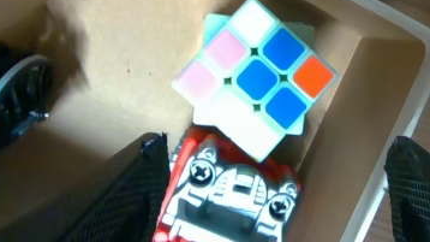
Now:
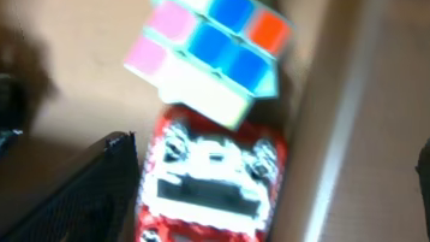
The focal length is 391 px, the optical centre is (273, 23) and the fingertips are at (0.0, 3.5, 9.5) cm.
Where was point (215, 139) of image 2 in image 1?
[242, 168]
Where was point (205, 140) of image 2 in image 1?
[232, 167]
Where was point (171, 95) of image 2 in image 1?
[206, 119]
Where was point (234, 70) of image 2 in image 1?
[272, 105]
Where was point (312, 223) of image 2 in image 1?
out of view
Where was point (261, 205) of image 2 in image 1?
[274, 239]
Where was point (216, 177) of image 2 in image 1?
[235, 206]
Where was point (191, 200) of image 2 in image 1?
[208, 225]
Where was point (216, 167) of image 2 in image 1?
[238, 196]
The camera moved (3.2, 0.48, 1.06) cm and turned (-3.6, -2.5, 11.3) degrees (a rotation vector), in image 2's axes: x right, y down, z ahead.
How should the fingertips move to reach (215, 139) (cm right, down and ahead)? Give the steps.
In image 1: (242, 168)
Lens distortion: small
Without the rotation = (242, 168) rotated by (3.6, 2.5, -11.3) degrees = (285, 142)
Parallax in x = 285 - 215 = 70 px
Pixels from centre = 285 - 273 = 12 px
Depth = (focal length * move right - pixels from centre * move ahead) / parallax = (391 * 3.2 - 12 * 1.06) / 70 = (1251.2 - 12.72) / 70 = 1238.48 / 70 = 17.7 cm
Right of the camera = (x - centre x) * depth / focal length = (215 - 273) * 17.7 / 391 = -2.6 cm
Down from the camera = (y - centre y) * depth / focal length = (139 - 23) * 17.7 / 391 = 5.3 cm
From the fingertips = (right, down, depth) - fingertips = (-2.6, 5.3, 17.7) - (0.0, 3.5, 9.5) = (-2.6, 1.8, 8.2) cm
Between the fingers? no
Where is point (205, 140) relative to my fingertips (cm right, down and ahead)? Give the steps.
In image 1: (232, 167)
Lens distortion: small
Without the rotation = (232, 167) rotated by (3.6, 2.5, -11.3) degrees = (276, 143)
Parallax in x = 276 - 205 = 71 px
Pixels from centre = 276 - 273 = 3 px
Depth = (focal length * move right - pixels from centre * move ahead) / parallax = (391 * 3.2 - 3 * 1.06) / 71 = (1251.2 - 3.18) / 71 = 1248.02 / 71 = 17.6 cm
Right of the camera = (x - centre x) * depth / focal length = (205 - 273) * 17.6 / 391 = -3.1 cm
Down from the camera = (y - centre y) * depth / focal length = (140 - 23) * 17.6 / 391 = 5.3 cm
From the fingertips = (right, down, depth) - fingertips = (-3.1, 5.3, 17.6) - (0.0, 3.5, 9.5) = (-3.1, 1.8, 8.1) cm
Between the fingers? no
